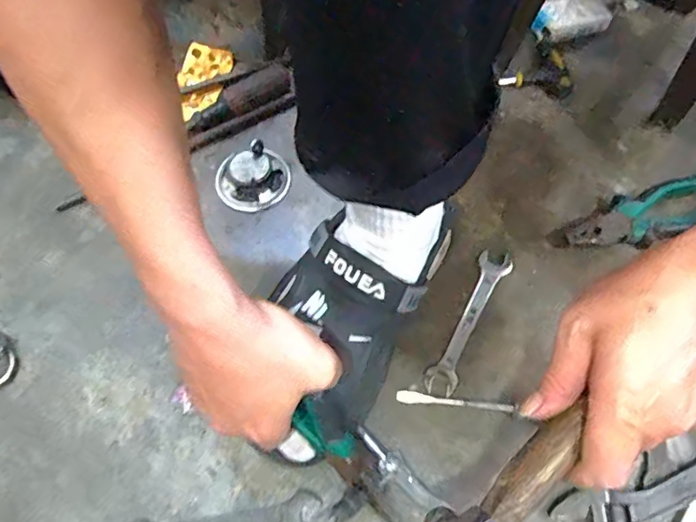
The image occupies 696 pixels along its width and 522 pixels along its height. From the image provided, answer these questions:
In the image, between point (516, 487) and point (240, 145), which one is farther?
point (240, 145)

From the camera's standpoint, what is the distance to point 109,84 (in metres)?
0.23

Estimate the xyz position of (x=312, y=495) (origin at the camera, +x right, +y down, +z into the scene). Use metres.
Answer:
(-0.027, 0.180, 0.398)

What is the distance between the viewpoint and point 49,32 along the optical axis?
8.52 inches

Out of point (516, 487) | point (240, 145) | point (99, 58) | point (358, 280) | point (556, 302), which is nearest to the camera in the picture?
point (99, 58)

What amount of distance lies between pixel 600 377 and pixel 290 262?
0.30m

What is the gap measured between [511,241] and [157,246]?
0.35 meters

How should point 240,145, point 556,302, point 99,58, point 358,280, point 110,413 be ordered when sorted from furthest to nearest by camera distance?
point 240,145, point 556,302, point 110,413, point 358,280, point 99,58

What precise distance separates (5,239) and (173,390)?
0.749 ft

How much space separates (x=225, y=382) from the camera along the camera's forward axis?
0.29 m

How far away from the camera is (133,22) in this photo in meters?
0.23

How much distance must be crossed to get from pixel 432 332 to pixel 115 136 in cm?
30.7

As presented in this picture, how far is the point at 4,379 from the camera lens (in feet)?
1.40

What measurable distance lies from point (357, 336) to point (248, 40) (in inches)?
14.70

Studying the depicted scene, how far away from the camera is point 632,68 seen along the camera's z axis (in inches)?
26.07

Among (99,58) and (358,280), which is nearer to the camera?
(99,58)

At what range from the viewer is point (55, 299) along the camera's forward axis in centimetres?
46.3

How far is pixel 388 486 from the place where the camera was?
1.295 feet

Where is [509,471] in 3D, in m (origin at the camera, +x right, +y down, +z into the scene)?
(0.090, 0.117, 0.288)

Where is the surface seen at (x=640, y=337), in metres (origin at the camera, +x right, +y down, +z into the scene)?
(0.150, 0.039, 0.263)

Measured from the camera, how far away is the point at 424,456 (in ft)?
1.36

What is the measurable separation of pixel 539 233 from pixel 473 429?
0.20m

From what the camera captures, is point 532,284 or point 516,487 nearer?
point 516,487
